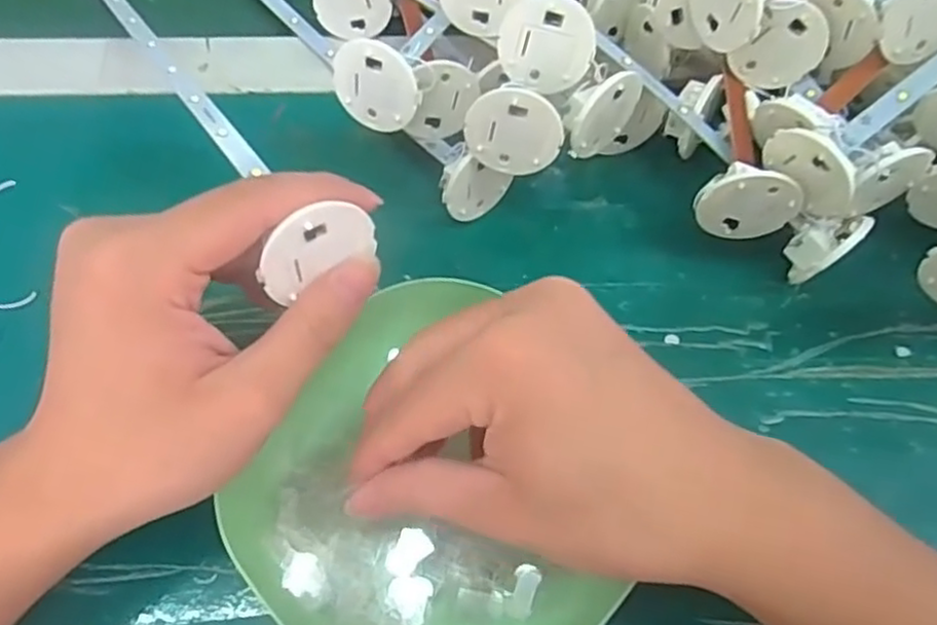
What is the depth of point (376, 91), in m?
0.290
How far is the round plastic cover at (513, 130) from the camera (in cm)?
28.2
